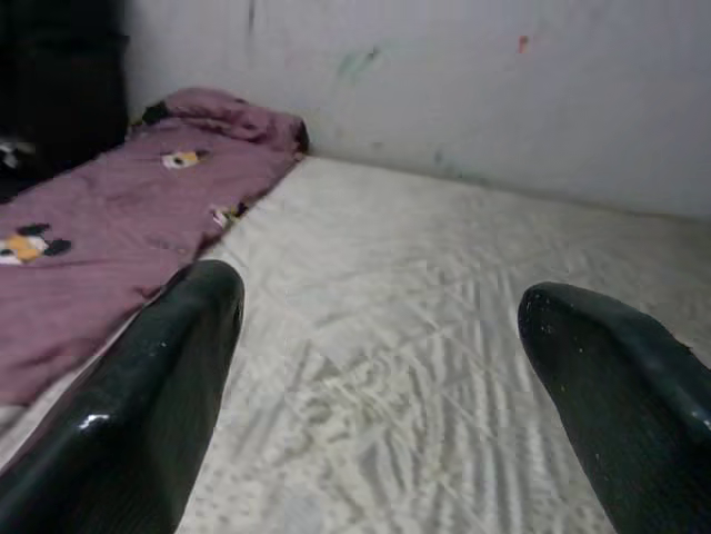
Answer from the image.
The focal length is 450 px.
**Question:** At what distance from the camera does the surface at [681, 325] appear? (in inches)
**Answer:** 32.3 inches

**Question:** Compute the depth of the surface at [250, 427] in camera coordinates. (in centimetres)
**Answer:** 52.5 centimetres

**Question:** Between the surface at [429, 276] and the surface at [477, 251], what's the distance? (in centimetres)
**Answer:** 16.7 centimetres

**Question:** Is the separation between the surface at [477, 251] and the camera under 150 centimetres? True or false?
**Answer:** True

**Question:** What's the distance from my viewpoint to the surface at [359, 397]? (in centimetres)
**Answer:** 58.2 centimetres

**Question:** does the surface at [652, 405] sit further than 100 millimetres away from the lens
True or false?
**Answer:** False

